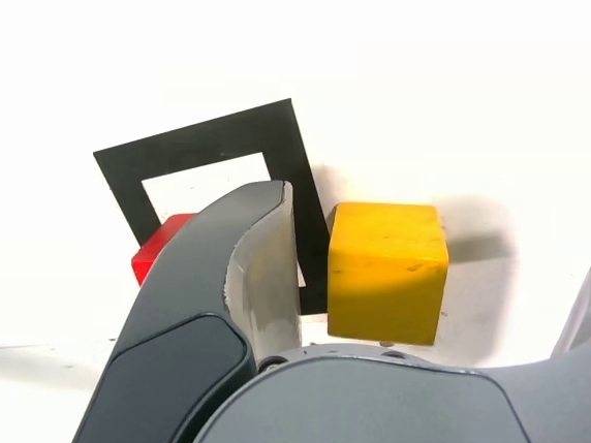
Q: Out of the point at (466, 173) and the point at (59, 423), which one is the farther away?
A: The point at (59, 423) is further away.
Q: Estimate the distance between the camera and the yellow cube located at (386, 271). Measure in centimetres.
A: I'd estimate 13.8 cm.
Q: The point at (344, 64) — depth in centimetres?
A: About 14.7 cm from the camera.
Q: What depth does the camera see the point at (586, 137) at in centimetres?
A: I'd estimate 14.3 cm.
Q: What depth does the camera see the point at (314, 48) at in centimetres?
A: Roughly 14.6 cm from the viewpoint.
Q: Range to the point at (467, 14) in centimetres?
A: I'd estimate 13.3 cm.
